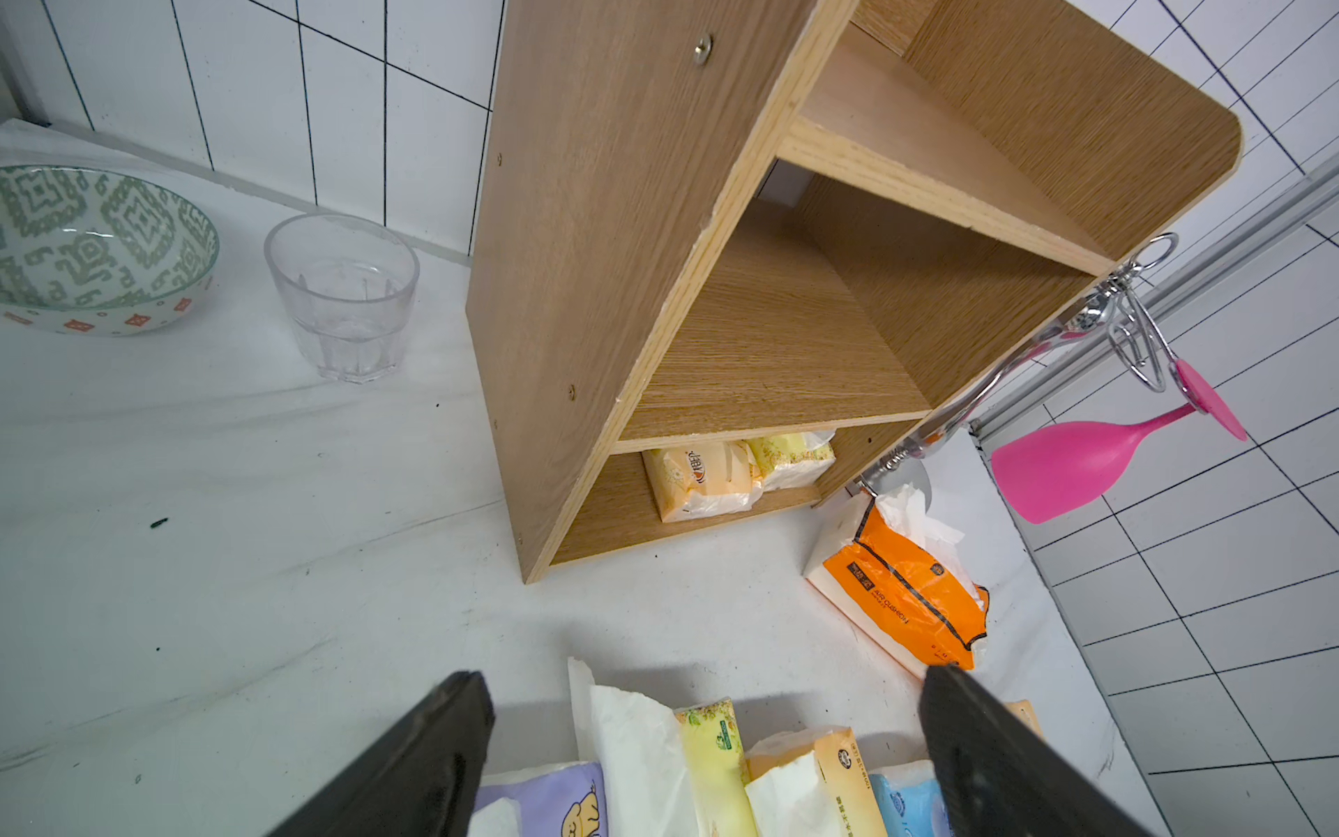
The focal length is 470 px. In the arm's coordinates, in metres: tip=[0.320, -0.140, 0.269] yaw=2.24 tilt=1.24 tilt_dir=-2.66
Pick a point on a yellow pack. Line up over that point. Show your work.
Yellow pack: pixel (790, 457)
Where the gripper would land: (498, 786)
Gap right in the picture ~ 0.197 m
Gap up in the picture ~ 0.237 m
Picture right, in the arm's axes = (cos(yaw), sin(yaw)) = (cos(2.24), sin(2.24)) = (-0.620, 0.784)
Picture up, in the arm's axes = (-sin(yaw), cos(yaw)) = (-0.784, -0.620)
Move = gap right * picture right + gap up * picture up = 0.197 * (-0.620, 0.784) + 0.237 * (-0.784, -0.620) = (-0.308, 0.008) m
Goal = tip + move = (0.320, -0.140) + (-0.308, 0.008) = (0.012, -0.132) m
Distance to move = sqrt((-0.308)**2 + 0.008**2) = 0.308 m
Lined up before the move (within 0.02 m)? 0.308 >= 0.02, so no
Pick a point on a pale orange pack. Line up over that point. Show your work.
Pale orange pack: pixel (699, 482)
Where the gripper would land: (498, 786)
Gap right in the picture ~ 0.104 m
Gap up in the picture ~ 0.185 m
Picture right, in the arm's axes = (cos(yaw), sin(yaw)) = (cos(2.24), sin(2.24)) = (-0.620, 0.784)
Picture up, in the arm's axes = (-sin(yaw), cos(yaw)) = (-0.784, -0.620)
Move = gap right * picture right + gap up * picture up = 0.104 * (-0.620, 0.784) + 0.185 * (-0.784, -0.620) = (-0.210, -0.033) m
Goal = tip + move = (0.320, -0.140) + (-0.210, -0.033) = (0.110, -0.173) m
Distance to move = sqrt((-0.210)**2 + (-0.033)**2) = 0.213 m
Lined up before the move (within 0.02 m)? 0.213 >= 0.02, so no
